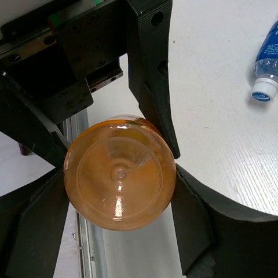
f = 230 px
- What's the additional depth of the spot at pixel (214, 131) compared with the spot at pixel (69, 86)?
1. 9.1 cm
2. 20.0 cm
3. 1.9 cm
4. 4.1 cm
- 2
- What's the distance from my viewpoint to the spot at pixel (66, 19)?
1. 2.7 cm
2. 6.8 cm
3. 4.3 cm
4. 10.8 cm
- 4
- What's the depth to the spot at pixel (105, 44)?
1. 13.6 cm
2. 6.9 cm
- 1
